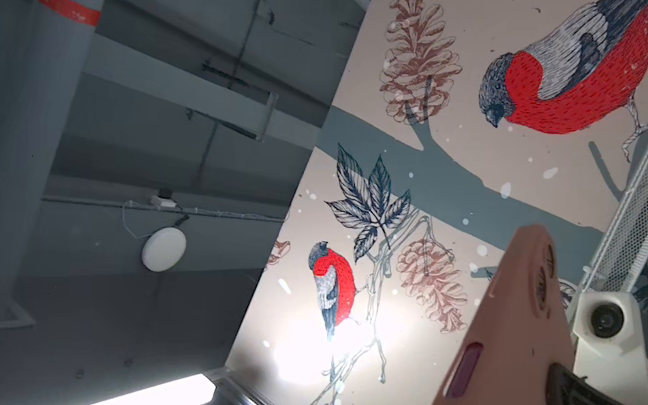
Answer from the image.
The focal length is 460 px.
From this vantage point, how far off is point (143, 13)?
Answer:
approx. 106.4in
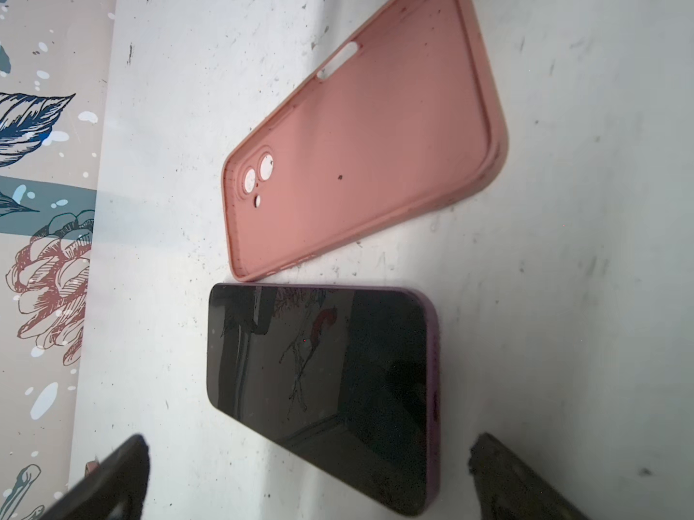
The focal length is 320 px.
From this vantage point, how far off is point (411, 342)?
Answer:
approx. 4.4in
